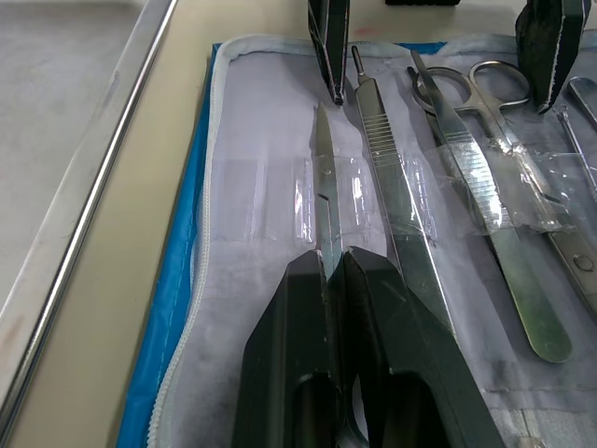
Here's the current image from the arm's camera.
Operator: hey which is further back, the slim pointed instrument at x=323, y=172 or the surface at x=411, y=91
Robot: the surface at x=411, y=91
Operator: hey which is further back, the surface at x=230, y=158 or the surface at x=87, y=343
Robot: the surface at x=230, y=158
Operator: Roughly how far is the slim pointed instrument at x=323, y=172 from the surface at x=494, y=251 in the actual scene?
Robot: 5.6 cm
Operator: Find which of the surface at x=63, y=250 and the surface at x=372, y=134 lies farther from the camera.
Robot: the surface at x=372, y=134
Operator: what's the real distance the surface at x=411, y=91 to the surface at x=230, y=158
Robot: 7.6 cm
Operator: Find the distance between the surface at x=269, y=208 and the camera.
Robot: 11.1 cm
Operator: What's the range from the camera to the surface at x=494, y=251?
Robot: 10.3 cm
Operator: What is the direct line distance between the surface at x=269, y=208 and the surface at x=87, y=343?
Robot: 6.1 cm
